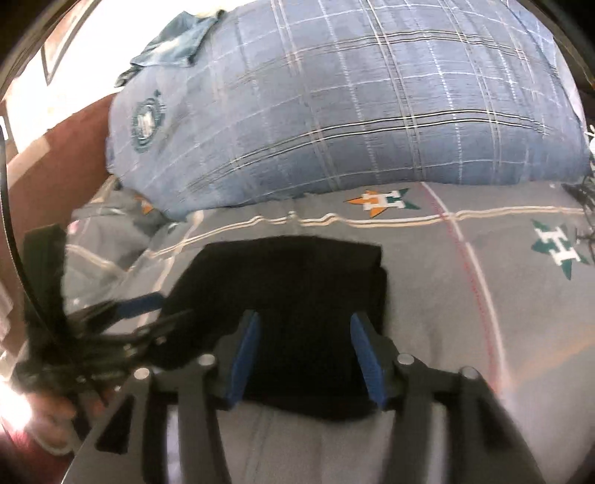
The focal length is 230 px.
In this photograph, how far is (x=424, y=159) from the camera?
0.317 m

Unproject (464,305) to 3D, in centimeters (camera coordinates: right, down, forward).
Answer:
(13.9, 4.2, 15.8)

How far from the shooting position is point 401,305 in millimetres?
181

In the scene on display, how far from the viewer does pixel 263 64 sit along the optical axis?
0.974ft

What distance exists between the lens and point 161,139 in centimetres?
40.9

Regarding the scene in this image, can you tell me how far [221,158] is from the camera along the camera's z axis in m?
0.400

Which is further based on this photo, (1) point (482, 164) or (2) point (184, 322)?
(1) point (482, 164)

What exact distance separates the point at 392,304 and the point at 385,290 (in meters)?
0.015

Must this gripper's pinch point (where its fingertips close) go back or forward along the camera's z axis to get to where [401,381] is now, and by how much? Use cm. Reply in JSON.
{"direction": "back", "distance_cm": 6.2}

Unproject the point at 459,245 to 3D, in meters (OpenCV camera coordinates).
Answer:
(0.166, -0.012, 0.202)

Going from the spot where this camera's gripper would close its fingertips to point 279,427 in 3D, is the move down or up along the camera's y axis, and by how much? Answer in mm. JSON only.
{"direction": "down", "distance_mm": 95}

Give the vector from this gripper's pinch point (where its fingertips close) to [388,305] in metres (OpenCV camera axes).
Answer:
(0.074, 0.006, 0.057)

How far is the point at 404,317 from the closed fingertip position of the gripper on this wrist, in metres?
0.096

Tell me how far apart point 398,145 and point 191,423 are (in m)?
0.398

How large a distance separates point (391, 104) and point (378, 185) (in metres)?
0.144

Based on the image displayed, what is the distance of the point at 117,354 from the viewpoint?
9.2cm

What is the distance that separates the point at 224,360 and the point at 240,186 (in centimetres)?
40.2

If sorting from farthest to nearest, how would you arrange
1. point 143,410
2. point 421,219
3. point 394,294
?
point 421,219 > point 394,294 > point 143,410

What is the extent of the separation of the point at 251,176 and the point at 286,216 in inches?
5.32

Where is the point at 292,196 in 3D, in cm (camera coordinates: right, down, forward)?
(-1.9, -11.1, 41.7)

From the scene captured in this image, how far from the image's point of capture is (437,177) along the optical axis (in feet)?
1.080

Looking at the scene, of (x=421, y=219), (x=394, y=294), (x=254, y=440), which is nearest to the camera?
(x=254, y=440)

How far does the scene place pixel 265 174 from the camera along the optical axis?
0.404 m

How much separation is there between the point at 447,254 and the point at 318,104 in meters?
0.296

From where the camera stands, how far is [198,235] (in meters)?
0.402

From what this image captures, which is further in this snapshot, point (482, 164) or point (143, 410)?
point (482, 164)

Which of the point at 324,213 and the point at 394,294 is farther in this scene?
the point at 324,213
